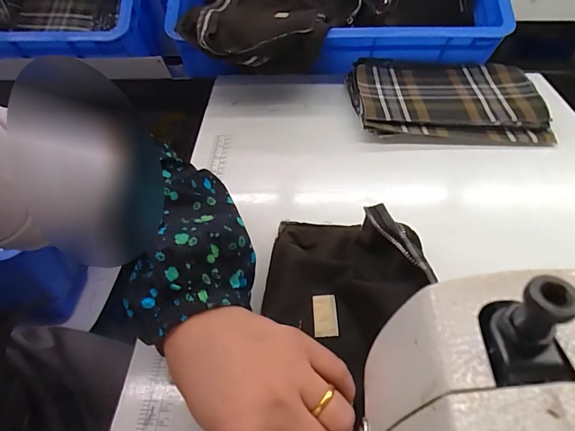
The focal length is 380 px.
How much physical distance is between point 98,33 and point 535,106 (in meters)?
0.628

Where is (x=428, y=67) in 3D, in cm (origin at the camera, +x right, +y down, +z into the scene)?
(21.9, -23.0, 58.6)

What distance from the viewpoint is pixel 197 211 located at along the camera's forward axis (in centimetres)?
31.3

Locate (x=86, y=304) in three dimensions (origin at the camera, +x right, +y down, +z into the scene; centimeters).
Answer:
(-39.0, 17.2, 73.1)

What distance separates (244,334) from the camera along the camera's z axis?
23.7 cm

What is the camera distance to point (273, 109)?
1.816 feet

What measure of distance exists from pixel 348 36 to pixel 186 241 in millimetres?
439

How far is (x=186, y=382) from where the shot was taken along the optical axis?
8.66 inches

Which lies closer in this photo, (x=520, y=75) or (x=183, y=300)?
(x=183, y=300)

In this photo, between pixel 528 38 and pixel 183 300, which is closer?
pixel 183 300

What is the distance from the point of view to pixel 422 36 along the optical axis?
0.565 meters

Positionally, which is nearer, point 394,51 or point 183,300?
point 183,300

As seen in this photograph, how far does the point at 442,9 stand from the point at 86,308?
836 mm

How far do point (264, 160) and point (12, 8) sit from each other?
582 millimetres

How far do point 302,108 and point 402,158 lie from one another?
163 millimetres

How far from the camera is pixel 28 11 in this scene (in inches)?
26.78

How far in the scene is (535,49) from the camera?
0.889m

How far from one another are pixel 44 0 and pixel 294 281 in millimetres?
732

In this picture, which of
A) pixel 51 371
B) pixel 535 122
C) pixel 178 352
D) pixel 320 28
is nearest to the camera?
pixel 178 352

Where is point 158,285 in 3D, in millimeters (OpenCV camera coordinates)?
(-87, 48, 255)

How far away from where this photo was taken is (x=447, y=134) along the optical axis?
19.38 inches

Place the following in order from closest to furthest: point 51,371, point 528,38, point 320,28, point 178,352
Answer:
1. point 178,352
2. point 51,371
3. point 320,28
4. point 528,38

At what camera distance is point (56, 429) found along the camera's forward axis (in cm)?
38.9
